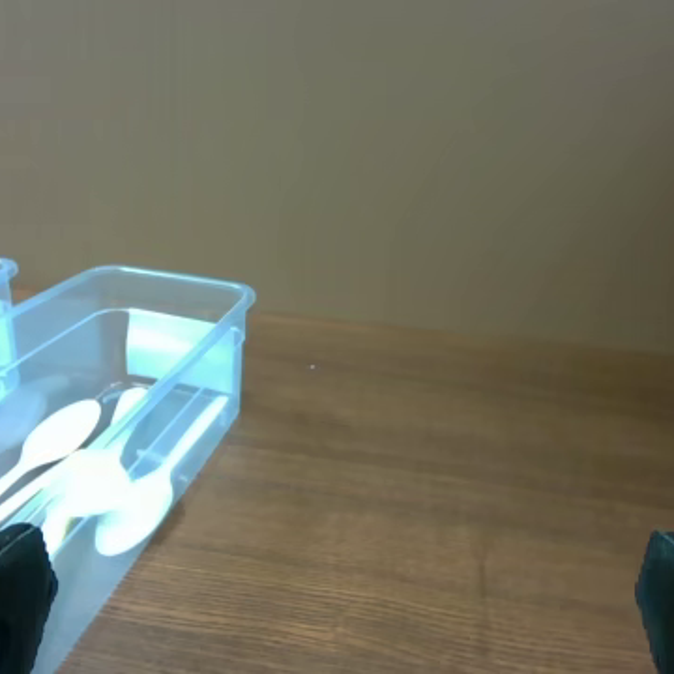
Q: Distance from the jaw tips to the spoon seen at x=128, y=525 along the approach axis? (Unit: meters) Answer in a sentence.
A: The remaining forward travel before the fingers are even with the spoon seen at x=128, y=525 is 0.186 m.
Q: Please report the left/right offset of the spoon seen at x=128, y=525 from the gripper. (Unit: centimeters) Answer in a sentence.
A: Lining my fingers up with the spoon seen at x=128, y=525 takes a sideways move of 12.0 cm to the left.
